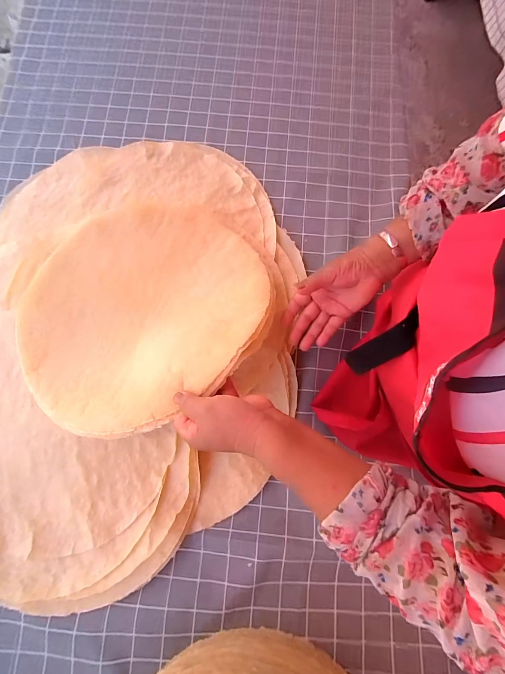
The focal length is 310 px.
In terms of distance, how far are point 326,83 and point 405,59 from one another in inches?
53.99

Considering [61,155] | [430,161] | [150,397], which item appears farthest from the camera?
[430,161]

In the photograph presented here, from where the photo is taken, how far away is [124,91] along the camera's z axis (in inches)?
24.35

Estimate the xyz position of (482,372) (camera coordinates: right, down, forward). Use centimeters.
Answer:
(15.6, 2.4, 20.9)

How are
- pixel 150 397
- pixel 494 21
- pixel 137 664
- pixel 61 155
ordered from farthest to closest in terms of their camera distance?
pixel 494 21 → pixel 61 155 → pixel 137 664 → pixel 150 397

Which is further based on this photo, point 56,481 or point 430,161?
point 430,161

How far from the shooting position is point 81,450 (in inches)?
17.11

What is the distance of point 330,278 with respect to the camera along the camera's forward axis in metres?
0.397

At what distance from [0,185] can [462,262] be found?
0.756 m

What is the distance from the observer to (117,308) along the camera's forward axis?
0.458 m

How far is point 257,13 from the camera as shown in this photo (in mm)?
656

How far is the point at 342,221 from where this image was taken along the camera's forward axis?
55.8 centimetres

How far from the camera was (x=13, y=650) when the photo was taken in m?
0.428

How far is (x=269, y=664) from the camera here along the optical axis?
0.378 meters

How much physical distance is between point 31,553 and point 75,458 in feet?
0.454

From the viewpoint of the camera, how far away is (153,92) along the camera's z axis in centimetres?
61.7

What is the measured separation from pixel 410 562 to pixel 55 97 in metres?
0.904

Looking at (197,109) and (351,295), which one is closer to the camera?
(351,295)

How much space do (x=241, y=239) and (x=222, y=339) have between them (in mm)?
210

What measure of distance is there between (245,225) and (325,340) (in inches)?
10.06

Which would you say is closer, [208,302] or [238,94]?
[208,302]

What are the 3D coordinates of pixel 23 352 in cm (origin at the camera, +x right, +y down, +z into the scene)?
(-32.5, 2.2, 43.9)

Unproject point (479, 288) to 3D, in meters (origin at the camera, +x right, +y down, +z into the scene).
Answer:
(0.166, -0.035, 0.226)
